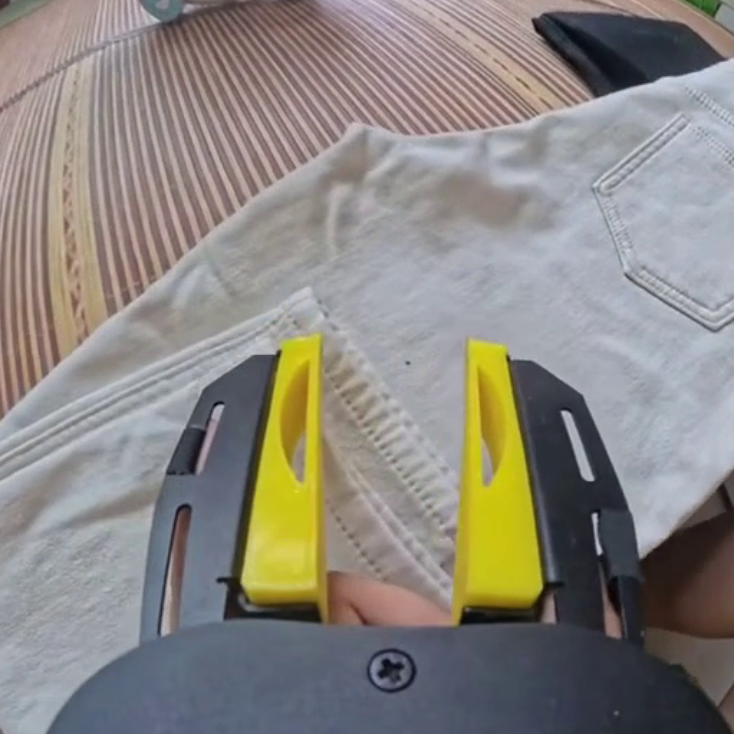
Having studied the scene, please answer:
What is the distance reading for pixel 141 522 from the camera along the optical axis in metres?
0.238

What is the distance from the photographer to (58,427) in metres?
0.242

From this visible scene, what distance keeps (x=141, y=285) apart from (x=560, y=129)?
437 millimetres

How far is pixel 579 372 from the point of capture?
28.2 cm

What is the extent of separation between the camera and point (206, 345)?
0.278 metres

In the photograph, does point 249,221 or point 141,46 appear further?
point 141,46

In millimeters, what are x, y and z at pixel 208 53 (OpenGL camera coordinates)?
(-234, 442, -450)

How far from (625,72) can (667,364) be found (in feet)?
1.415

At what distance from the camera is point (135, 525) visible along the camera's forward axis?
0.236 metres

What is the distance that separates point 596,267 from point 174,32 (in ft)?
2.401

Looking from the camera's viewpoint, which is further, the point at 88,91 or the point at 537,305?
the point at 88,91

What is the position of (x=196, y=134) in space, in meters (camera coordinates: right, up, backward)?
(-0.192, 0.253, -0.381)

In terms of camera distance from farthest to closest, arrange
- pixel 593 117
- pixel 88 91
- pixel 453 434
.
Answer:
1. pixel 88 91
2. pixel 593 117
3. pixel 453 434

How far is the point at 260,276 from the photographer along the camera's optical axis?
0.966 ft

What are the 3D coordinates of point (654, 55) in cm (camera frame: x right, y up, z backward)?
(42.6, 47.7, -40.1)

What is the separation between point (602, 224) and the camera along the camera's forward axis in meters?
0.320

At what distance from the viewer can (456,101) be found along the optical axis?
1.333 ft

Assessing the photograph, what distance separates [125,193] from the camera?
13.74 inches

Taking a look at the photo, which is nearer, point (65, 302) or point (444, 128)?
point (65, 302)

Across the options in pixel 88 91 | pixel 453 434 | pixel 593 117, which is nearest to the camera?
pixel 453 434

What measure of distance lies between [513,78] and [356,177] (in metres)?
0.319

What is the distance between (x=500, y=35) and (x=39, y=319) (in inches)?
27.80

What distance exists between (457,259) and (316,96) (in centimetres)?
27.9
